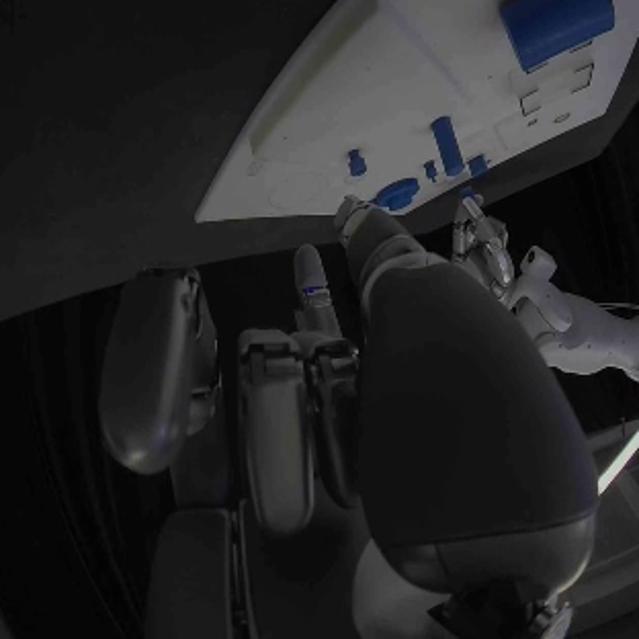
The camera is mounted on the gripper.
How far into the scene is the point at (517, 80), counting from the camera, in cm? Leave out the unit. 14.2
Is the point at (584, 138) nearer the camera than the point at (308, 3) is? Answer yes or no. no
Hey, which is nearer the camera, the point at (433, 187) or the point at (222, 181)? point at (222, 181)
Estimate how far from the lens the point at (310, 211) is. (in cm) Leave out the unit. 34.2
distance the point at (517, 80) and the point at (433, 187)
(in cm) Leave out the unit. 25.8
